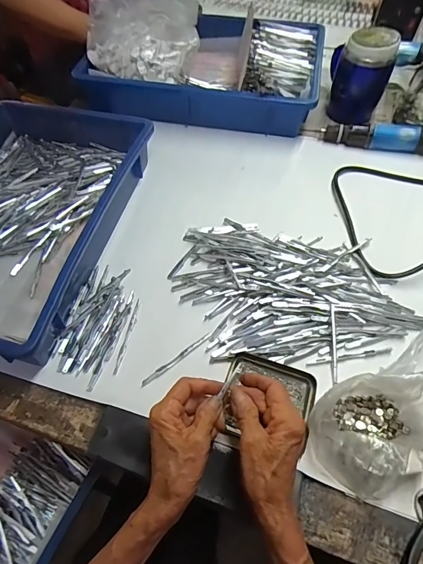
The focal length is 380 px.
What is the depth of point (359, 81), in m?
0.614
